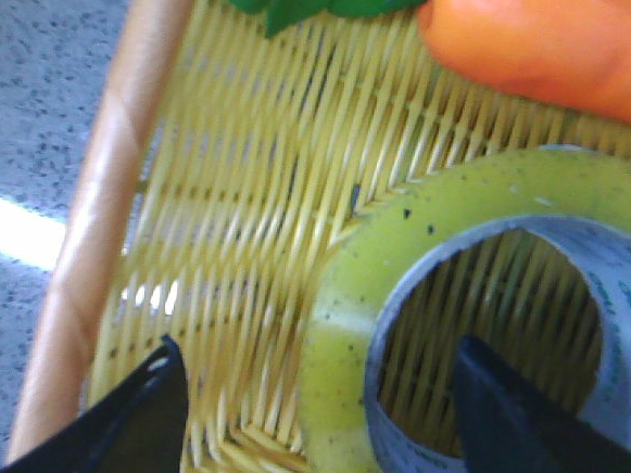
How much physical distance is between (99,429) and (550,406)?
7.1cm

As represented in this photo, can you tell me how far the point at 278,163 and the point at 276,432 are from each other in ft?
0.29

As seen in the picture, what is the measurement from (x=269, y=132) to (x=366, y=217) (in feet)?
0.14

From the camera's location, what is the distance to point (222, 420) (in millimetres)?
166

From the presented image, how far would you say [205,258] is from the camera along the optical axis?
153 mm

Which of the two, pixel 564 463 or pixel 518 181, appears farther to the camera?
pixel 518 181

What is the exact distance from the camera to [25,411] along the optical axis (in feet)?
0.40

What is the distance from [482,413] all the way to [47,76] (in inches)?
6.82

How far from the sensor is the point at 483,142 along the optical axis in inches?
6.86

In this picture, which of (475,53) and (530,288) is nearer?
(475,53)

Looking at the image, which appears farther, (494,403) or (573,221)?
(573,221)

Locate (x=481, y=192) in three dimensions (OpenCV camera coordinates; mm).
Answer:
(39, -10, 124)

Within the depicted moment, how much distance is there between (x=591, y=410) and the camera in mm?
174

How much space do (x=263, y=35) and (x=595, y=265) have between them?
0.12 meters

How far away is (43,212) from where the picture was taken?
0.18 meters

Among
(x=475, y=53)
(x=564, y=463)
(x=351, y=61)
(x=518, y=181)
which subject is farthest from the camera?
(x=351, y=61)

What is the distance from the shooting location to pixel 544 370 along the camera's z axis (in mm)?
176

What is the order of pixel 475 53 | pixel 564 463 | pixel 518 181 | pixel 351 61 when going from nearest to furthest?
pixel 564 463 → pixel 518 181 → pixel 475 53 → pixel 351 61

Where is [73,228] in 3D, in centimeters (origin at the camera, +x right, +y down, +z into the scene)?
(-5.4, -0.2, 11.9)

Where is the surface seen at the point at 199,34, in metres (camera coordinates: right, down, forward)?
(-0.028, -0.049, 0.128)

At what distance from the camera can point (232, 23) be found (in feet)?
0.45

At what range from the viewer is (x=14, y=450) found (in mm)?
121

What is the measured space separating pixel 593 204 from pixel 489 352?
0.156 feet
